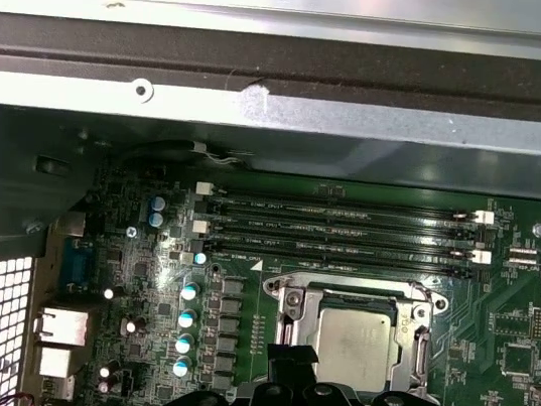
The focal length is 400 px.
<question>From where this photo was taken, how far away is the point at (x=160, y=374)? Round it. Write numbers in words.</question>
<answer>twenty-two centimetres</answer>
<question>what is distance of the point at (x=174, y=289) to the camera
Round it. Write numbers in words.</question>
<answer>twenty-two centimetres</answer>
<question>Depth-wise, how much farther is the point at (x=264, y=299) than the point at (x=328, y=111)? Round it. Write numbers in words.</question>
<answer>fifteen centimetres</answer>
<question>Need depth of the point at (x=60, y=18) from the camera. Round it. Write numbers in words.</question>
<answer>eight centimetres</answer>
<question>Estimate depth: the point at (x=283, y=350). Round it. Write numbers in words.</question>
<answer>fifteen centimetres</answer>
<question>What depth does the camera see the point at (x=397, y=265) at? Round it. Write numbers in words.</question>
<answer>twenty-two centimetres</answer>
